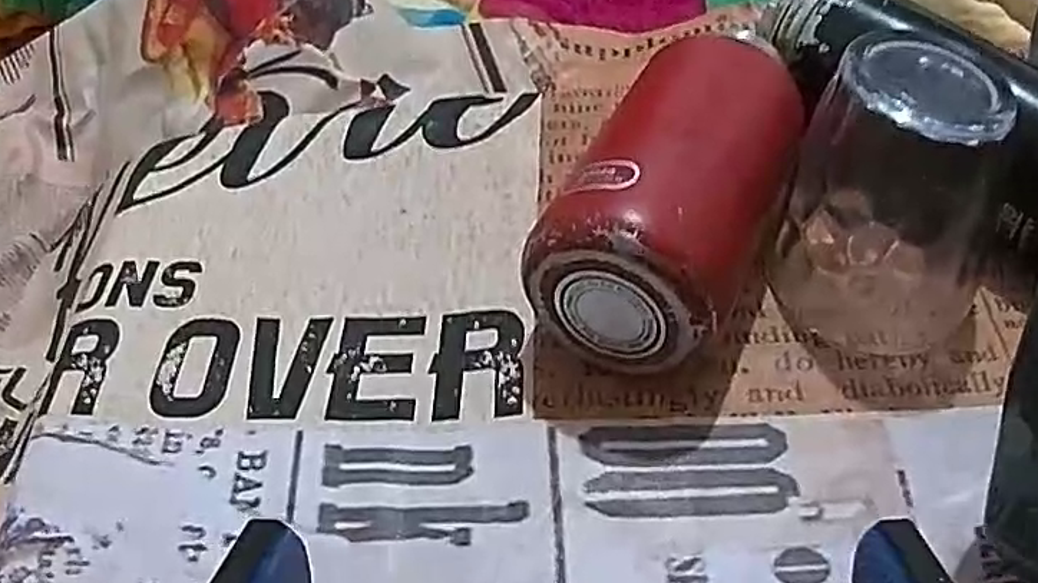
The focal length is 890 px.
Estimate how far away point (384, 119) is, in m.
0.35
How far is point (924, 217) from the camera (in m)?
0.24
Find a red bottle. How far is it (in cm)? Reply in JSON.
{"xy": [640, 258], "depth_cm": 22.1}
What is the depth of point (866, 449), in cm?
24.6
